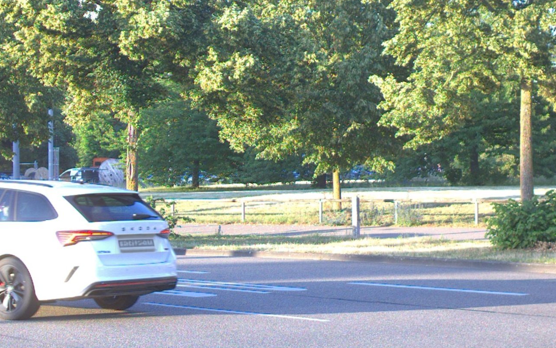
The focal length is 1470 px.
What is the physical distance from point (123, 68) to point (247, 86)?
2.99 metres

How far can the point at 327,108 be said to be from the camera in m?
39.2

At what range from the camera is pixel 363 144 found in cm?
4044

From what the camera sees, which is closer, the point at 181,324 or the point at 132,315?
the point at 181,324

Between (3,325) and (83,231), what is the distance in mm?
1256

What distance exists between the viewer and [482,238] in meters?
31.8

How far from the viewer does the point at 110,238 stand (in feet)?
47.2

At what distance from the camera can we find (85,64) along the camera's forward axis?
34.0 meters

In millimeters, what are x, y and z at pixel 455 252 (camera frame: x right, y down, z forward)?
(3264, 1423, 27169)

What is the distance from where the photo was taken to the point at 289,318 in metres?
15.8

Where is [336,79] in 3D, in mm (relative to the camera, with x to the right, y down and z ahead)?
(1529, -2450, 38686)

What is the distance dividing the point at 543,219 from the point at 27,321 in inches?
531

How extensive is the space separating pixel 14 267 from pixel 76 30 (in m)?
16.6

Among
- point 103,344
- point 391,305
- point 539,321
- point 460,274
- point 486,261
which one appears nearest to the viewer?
point 103,344

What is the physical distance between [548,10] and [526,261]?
4.38 m

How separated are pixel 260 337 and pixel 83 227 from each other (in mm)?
2274

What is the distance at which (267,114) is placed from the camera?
1309 inches

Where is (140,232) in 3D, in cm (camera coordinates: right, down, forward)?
(-136, 58, 1457)

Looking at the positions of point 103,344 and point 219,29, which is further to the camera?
point 219,29

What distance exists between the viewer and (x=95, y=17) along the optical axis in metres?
32.1

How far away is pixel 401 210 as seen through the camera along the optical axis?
40.8 metres

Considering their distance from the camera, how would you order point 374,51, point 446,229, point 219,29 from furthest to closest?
point 374,51, point 446,229, point 219,29

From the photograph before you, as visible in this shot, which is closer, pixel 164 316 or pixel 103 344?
pixel 103 344
